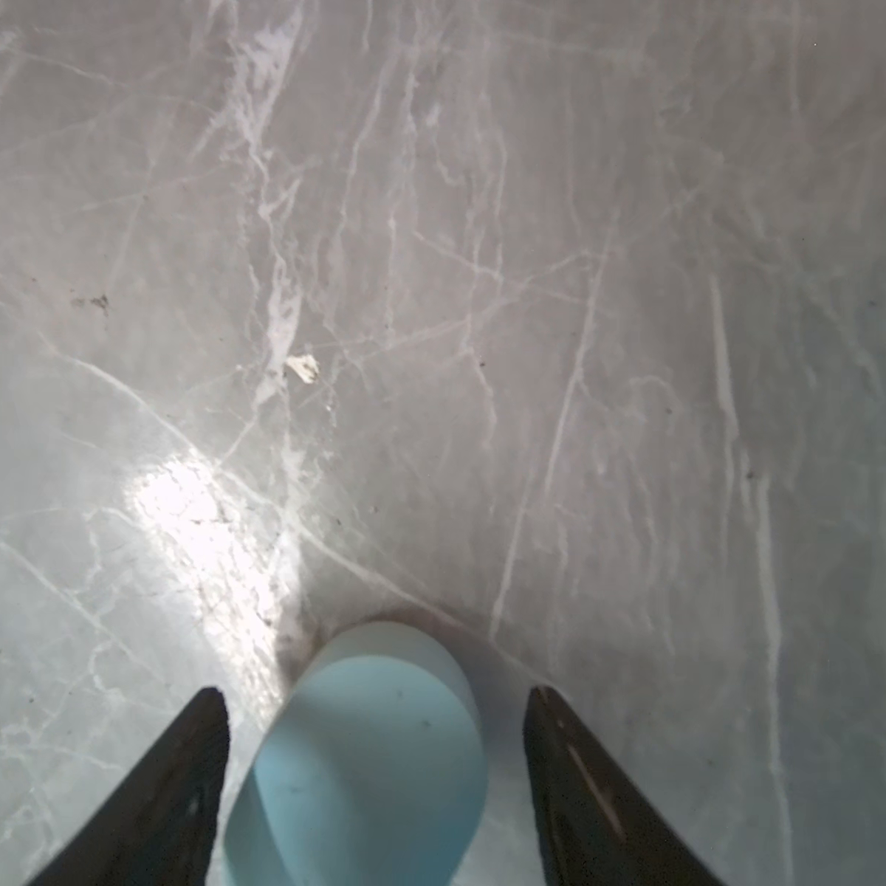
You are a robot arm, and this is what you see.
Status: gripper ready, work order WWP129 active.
Give the straight-line distance between the pale blue case @ (367, 766) and the tool tip. [inches]
Answer:
0.3
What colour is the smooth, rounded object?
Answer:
It is pale blue.
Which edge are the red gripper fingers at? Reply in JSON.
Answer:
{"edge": "bottom", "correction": "The gripper fingers are black, not red."}
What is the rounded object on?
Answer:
The rounded object is on a grey, marble-patterned surface.
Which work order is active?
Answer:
The active work order is WWP129.
